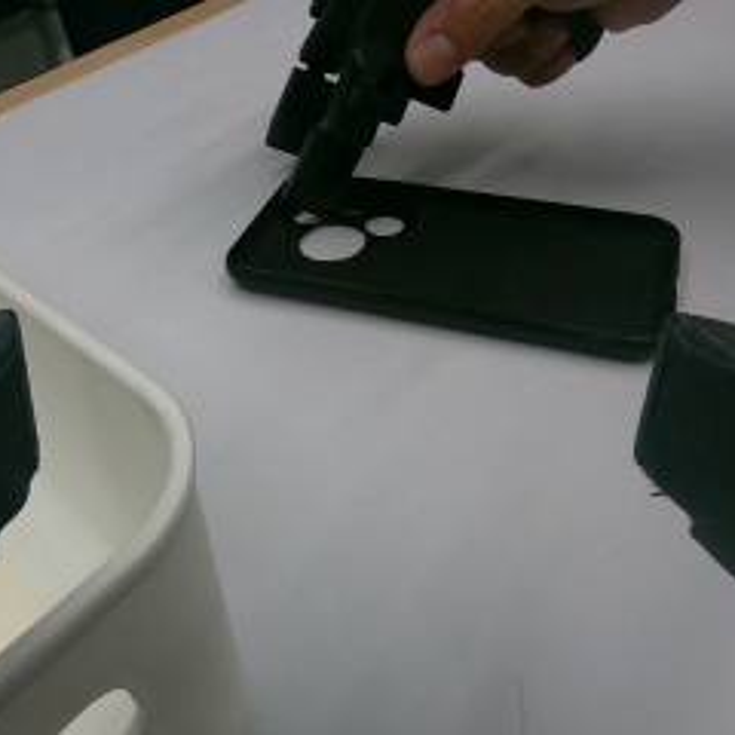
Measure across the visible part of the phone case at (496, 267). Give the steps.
True span ≈ 17.2 cm
Opposite edges: (246, 232), (674, 293)
Apparent span = sqrt((674 - 246)^2 + (293 - 232)^2) = 432 px
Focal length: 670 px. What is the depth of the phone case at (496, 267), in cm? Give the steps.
Depth = focal length * true span / apparent span = 670 * 17.2 / 432 = 26.7 cm
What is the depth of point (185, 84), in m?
0.456
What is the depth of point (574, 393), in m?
0.216
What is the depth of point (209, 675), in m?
0.124
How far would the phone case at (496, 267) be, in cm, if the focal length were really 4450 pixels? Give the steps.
Depth = focal length * true span / apparent span = 4450 * 17.2 / 432 = 177.2 cm
